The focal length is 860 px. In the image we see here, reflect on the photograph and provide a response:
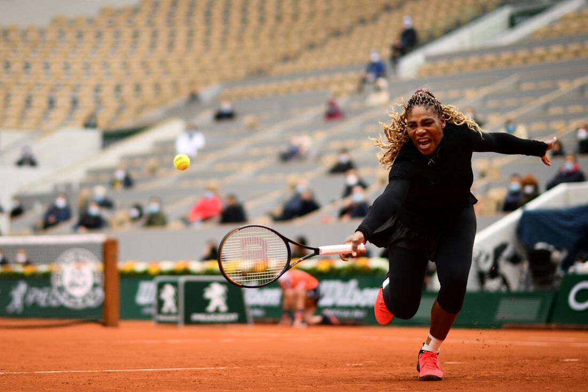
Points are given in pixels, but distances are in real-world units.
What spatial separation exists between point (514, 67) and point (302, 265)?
38.7 ft

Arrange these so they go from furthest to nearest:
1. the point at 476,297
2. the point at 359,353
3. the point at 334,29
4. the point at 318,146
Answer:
the point at 334,29 → the point at 318,146 → the point at 476,297 → the point at 359,353

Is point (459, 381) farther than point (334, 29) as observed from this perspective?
No

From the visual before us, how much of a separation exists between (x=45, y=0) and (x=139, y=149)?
949 cm

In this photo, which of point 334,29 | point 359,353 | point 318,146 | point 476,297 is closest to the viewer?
point 359,353

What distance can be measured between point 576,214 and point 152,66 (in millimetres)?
21579

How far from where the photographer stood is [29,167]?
28812 millimetres

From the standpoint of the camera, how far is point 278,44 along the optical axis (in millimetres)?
34500

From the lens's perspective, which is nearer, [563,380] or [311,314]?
[563,380]

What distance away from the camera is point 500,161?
1977cm

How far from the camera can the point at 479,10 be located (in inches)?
1299

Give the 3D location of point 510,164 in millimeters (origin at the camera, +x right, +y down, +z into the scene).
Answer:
(4842, -712, 19203)

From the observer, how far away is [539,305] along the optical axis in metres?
14.4

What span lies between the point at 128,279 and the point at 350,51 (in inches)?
658

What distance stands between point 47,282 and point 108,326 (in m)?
2.25

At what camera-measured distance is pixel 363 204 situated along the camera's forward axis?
18.1 m

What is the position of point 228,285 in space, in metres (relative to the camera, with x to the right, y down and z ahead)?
(-1.22, 1.68, 16.02)

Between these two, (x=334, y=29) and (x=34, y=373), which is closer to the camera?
(x=34, y=373)

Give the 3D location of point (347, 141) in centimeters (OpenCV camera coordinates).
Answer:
(149, -152, 2403)

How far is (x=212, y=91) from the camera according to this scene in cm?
3259

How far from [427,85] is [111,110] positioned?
12.4 meters

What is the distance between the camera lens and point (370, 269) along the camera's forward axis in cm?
1580

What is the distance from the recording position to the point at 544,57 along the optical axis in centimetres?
2556
